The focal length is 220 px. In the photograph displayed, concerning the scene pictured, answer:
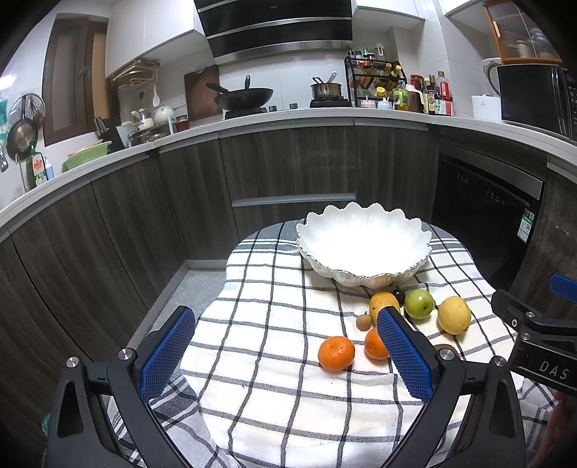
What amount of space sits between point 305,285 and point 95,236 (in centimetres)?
78.3

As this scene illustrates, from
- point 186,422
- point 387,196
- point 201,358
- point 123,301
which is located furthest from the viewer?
point 387,196

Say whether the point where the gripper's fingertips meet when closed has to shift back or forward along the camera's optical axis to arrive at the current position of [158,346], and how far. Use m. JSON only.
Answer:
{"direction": "back", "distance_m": 0.061}

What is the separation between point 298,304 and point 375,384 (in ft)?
0.62

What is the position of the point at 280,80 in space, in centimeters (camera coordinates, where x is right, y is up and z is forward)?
(-3.3, 107.1, 115.1)

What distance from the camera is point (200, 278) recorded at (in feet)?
4.09

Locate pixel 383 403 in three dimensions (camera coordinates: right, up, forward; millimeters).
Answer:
(115, -188, 193)

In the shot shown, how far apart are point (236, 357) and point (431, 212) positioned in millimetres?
1058

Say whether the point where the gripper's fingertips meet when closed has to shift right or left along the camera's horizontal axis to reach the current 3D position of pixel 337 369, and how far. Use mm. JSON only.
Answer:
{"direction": "right", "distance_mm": 62}

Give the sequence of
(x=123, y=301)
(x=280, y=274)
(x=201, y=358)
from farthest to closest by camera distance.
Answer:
(x=123, y=301), (x=280, y=274), (x=201, y=358)

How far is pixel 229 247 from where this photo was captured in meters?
1.18

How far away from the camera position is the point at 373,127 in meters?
0.79

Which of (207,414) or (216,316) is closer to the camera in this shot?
(207,414)

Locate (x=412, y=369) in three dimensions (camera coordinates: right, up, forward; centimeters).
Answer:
(4.9, -4.8, 6.5)

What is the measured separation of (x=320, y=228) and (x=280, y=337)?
287mm

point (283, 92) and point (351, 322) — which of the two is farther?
point (283, 92)

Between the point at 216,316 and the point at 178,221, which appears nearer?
the point at 216,316

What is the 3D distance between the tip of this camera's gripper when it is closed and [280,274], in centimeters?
31.4

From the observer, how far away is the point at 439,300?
0.32 metres

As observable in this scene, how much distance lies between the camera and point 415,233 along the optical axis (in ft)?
1.41

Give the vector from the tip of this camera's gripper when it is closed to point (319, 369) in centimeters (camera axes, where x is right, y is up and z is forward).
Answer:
(4.4, -12.6, 11.9)

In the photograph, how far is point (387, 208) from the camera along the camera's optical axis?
38.09 inches

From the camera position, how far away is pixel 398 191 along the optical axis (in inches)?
36.04

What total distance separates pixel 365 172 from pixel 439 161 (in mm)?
363

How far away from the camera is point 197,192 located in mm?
1025

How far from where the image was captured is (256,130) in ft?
2.79

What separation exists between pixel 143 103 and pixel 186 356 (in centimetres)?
177.7
